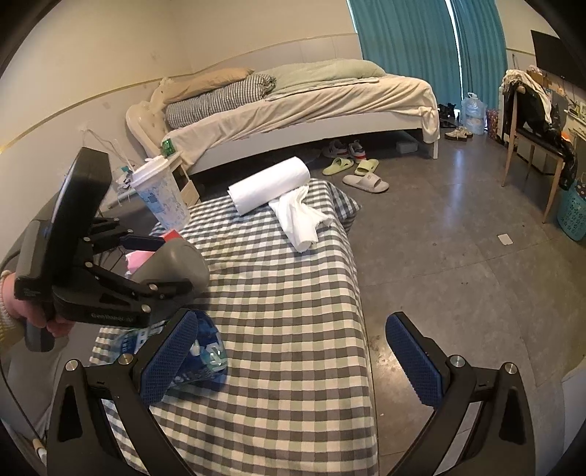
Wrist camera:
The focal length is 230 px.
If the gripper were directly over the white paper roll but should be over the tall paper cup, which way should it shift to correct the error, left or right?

left

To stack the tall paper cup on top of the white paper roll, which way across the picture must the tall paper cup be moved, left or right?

right

